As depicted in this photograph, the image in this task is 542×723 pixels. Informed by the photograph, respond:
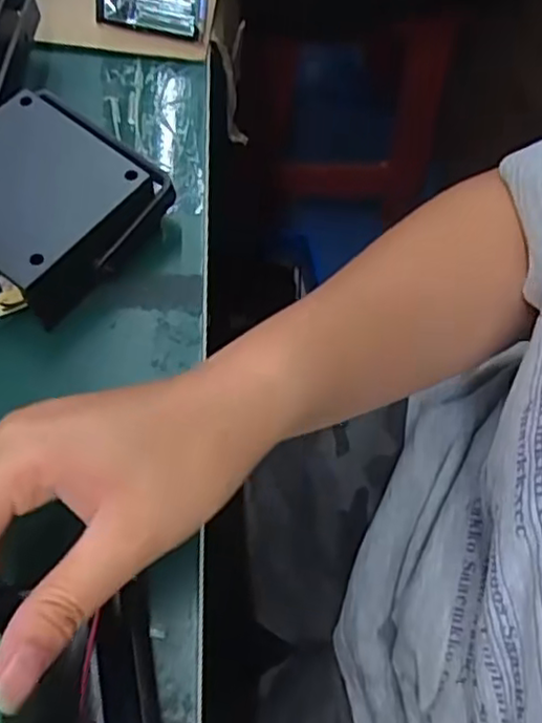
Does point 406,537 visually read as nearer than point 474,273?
No

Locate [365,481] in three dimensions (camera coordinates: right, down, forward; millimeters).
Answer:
(59, 74, 433)

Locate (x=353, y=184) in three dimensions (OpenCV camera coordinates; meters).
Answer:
(0.137, -0.295, 1.141)

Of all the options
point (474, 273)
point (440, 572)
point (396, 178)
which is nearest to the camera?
point (474, 273)

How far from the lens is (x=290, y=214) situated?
3.778 feet

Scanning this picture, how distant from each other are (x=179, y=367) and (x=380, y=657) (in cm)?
20.5

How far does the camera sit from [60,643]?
204 mm

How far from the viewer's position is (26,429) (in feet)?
0.689

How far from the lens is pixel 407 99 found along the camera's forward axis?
0.968 metres

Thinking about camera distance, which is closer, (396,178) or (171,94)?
(171,94)

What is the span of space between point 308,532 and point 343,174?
2.653 feet

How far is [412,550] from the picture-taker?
405 millimetres

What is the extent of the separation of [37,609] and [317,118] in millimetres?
1515

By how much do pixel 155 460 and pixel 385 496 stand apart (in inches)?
9.18

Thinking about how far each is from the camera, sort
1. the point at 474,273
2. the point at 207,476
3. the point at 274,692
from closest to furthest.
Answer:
1. the point at 207,476
2. the point at 474,273
3. the point at 274,692

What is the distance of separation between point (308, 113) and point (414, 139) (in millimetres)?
599

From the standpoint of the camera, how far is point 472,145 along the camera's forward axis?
39.21 inches

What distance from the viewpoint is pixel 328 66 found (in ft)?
4.564

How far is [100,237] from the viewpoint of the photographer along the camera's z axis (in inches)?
12.67

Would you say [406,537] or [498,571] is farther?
[406,537]

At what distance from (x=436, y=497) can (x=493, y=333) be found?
0.406ft

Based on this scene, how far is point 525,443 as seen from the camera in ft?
0.894

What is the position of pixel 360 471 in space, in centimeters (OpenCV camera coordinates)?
(5.5, 6.9, 43.3)
